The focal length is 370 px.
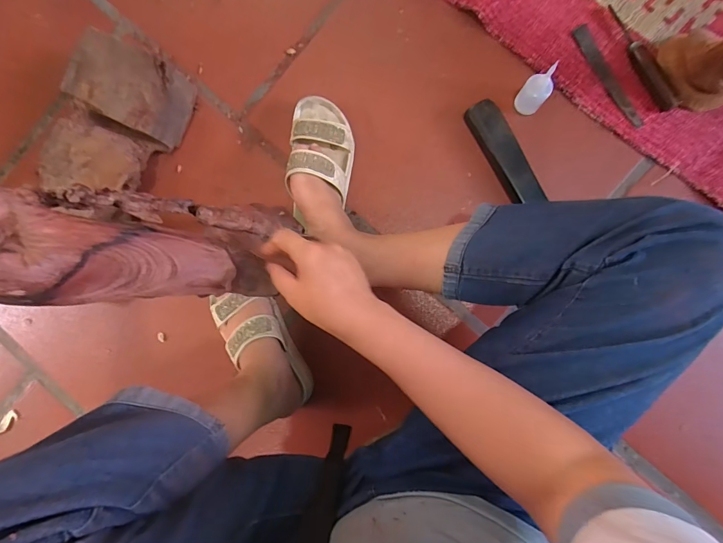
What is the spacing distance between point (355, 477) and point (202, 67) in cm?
61.9

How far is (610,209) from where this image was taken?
1.103 ft

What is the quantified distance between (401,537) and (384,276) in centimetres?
25.7

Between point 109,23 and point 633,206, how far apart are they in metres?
0.77

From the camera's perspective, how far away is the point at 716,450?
0.68 metres

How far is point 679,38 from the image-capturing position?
505 mm

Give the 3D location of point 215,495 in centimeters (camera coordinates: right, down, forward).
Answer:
(-10.7, 16.5, 27.3)

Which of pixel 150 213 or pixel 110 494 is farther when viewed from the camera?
pixel 150 213

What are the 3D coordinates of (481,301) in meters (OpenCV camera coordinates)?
(0.133, 0.033, 0.412)

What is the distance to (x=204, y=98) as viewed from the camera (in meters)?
0.58

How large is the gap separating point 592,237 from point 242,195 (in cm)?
48.0

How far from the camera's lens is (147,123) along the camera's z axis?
1.661 feet

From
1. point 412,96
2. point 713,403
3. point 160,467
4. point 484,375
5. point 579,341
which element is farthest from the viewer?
point 713,403

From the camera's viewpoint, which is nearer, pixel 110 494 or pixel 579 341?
pixel 110 494

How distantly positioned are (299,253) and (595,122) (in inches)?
19.05

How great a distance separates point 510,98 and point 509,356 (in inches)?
15.13

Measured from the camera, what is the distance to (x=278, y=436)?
54.8 cm

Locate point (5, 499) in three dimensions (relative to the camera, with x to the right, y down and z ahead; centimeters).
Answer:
(-17.4, 11.2, 18.2)

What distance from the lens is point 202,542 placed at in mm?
236

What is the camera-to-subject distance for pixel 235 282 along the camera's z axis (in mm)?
404

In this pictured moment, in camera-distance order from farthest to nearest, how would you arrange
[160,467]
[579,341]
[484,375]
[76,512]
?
[579,341] → [484,375] → [160,467] → [76,512]

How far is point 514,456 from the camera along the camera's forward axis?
0.28m
